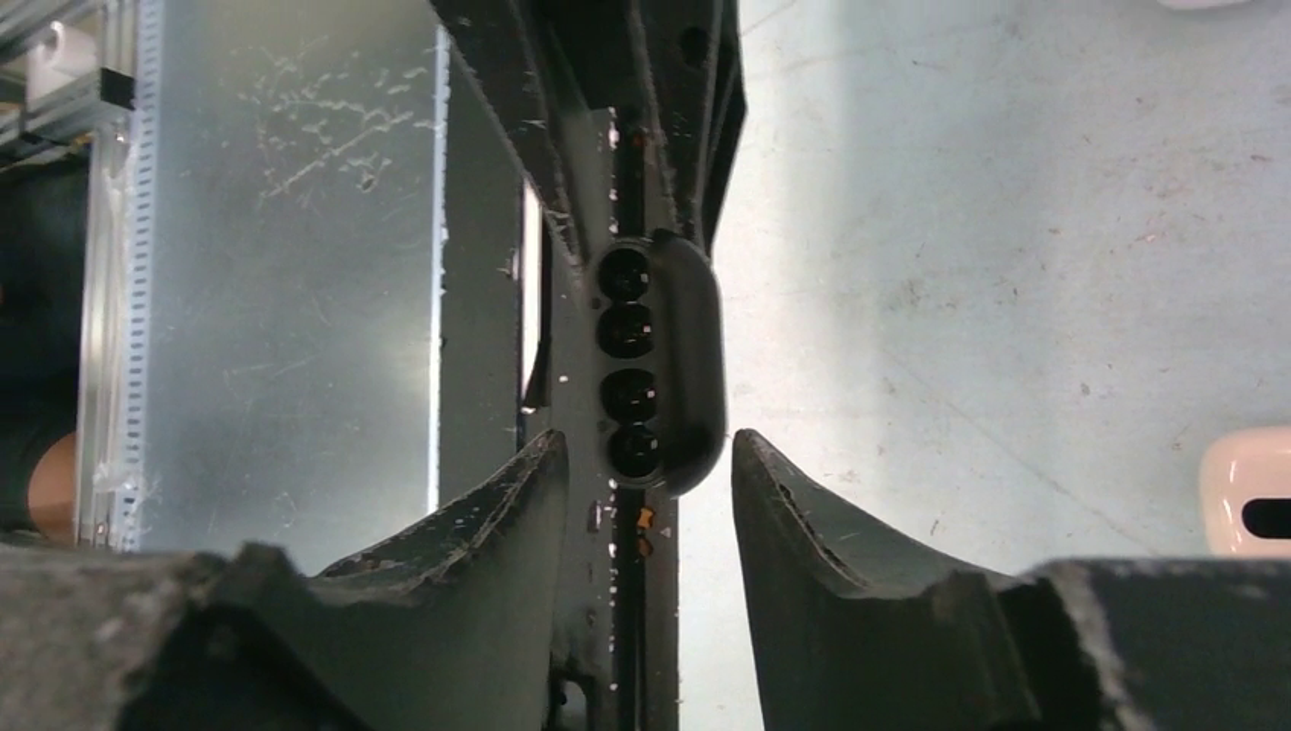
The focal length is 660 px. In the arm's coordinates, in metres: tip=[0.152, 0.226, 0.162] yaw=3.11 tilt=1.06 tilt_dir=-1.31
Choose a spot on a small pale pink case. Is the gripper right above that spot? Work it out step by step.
Small pale pink case: at (1249, 457)
Going straight down, the gripper lands at: (664, 444)
Offset right in the picture ≈ 0.141 m
Offset up in the picture ≈ -0.007 m
Picture right, in the arm's axes = (cos(yaw), sin(yaw)) = (cos(3.11), sin(3.11)) = (-1.000, 0.032)
Picture up, in the arm's axes = (-sin(yaw), cos(yaw)) = (-0.032, -1.000)
Move = offset right * picture right + offset up * picture up = 0.141 * (-1.000, 0.032) + (-0.007) * (-0.032, -1.000) = (-0.141, 0.012) m
Target = tip + move = (0.152, 0.226) + (-0.141, 0.012) = (0.011, 0.238) m
Distance to move = sqrt((-0.141)^2 + 0.012^2) = 0.142 m
Lined up (within 0.02 m)? 0.142 >= 0.02, so no
